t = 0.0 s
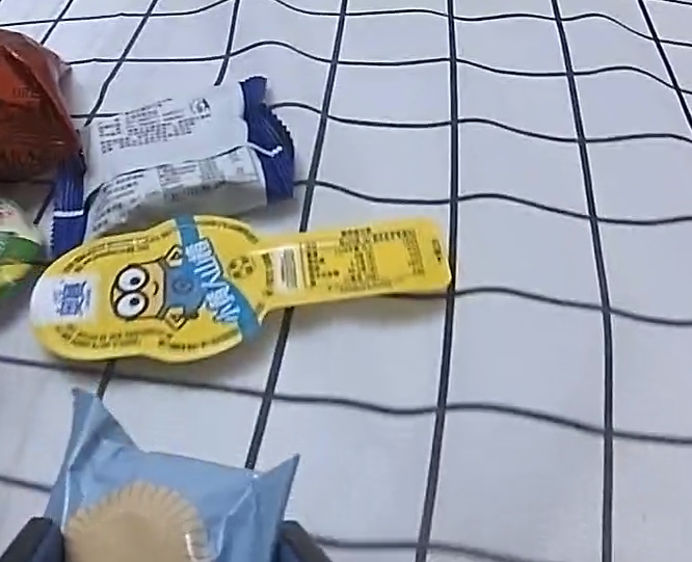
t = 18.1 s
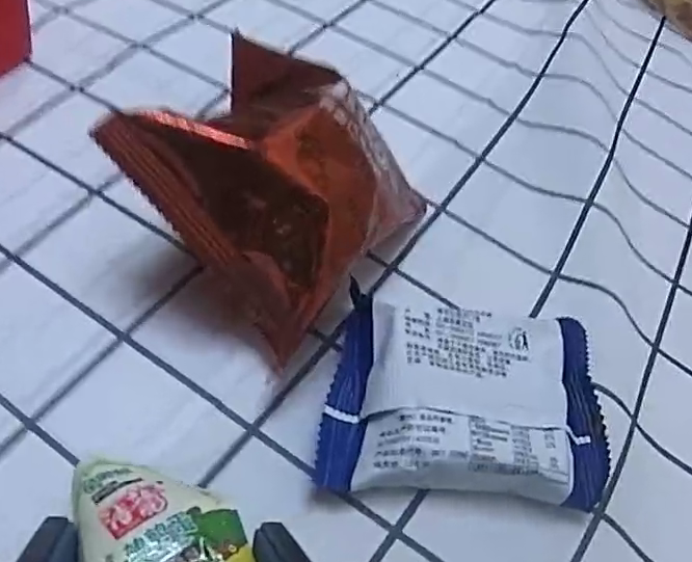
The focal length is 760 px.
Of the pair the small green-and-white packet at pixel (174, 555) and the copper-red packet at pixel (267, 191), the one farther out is the copper-red packet.
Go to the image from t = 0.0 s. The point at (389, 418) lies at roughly 197mm from the camera.
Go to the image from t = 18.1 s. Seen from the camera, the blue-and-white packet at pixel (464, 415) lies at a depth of 199mm.
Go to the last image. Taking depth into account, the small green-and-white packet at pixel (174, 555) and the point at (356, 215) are 105mm apart.
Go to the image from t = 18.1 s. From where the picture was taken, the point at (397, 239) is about 261mm away.
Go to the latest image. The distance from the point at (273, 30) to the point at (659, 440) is 230mm.
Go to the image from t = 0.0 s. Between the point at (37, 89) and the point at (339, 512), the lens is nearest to the point at (339, 512).
